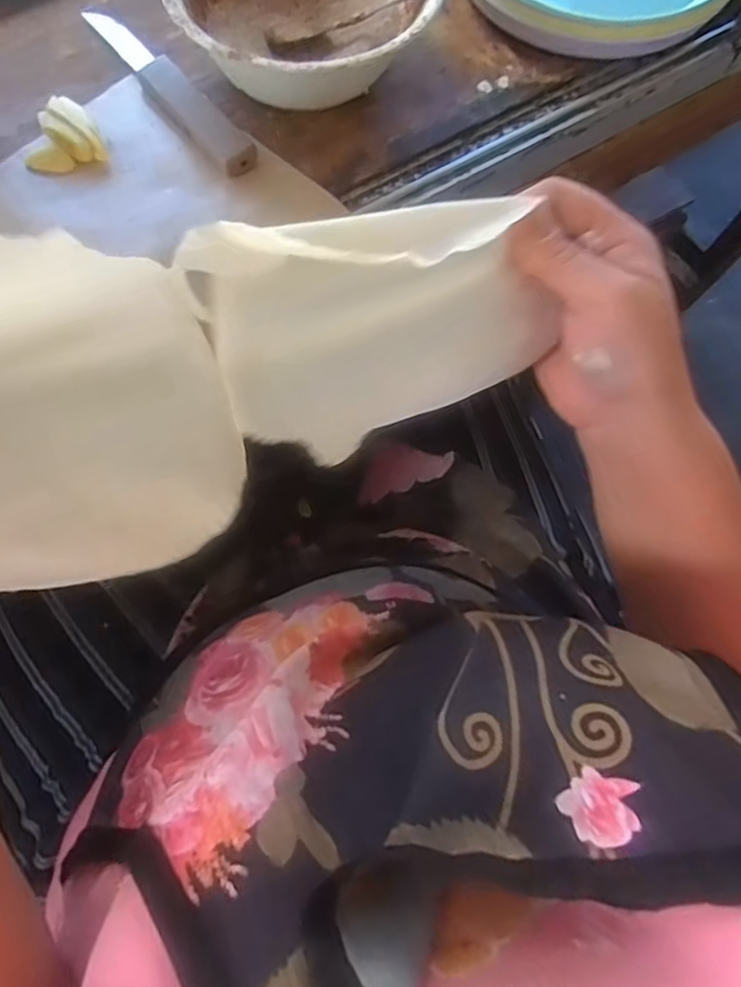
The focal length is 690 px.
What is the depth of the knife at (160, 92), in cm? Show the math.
Edges: (86, 10), (251, 170)
Physical span parallel to the image plane ~ 13.9 cm
Apparent span = sqrt((251 - 86)**2 + (170 - 10)**2) = 230 px
Depth = focal length * physical span / apparent span = 690 * 13.9 / 230 = 41.7 cm
